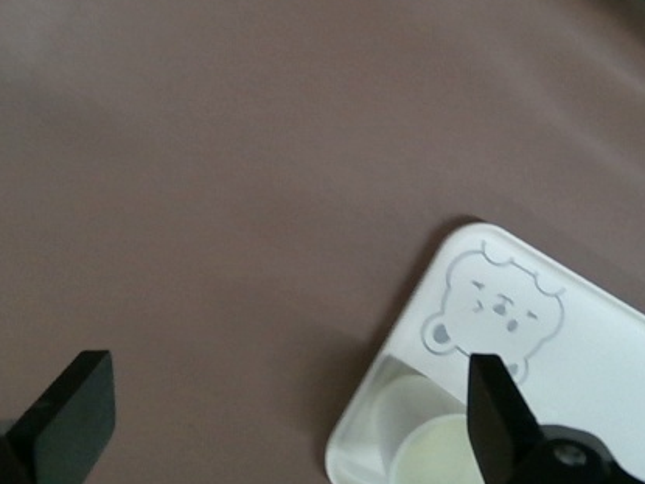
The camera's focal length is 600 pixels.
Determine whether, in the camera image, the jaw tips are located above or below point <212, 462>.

The jaw tips appear above point <212, 462> in the camera image.

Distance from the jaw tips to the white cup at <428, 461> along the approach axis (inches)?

Looks like 6.9 in.

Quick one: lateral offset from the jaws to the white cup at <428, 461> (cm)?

6.9 cm to the right, roughly.

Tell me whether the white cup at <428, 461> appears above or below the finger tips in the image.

The white cup at <428, 461> appears below the finger tips in the image.

